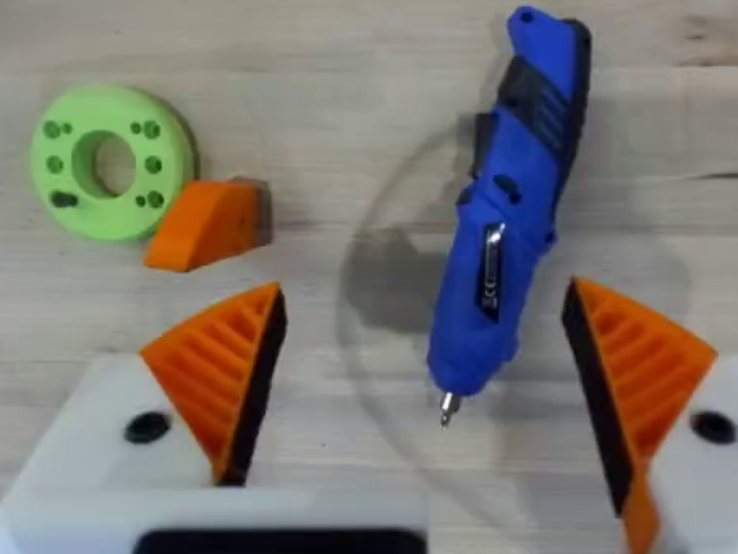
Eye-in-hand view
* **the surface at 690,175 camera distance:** 0.317 m.
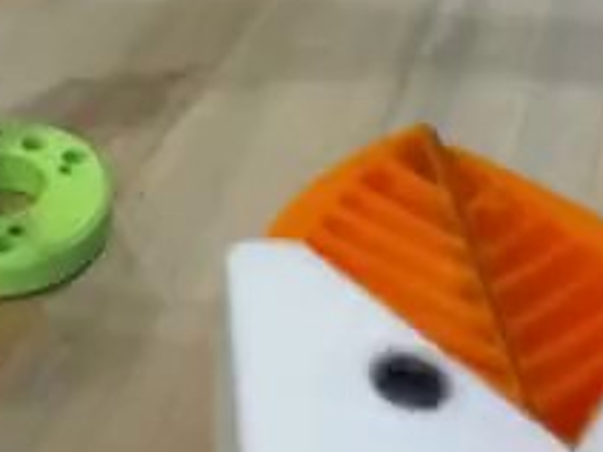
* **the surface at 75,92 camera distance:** 0.484 m.
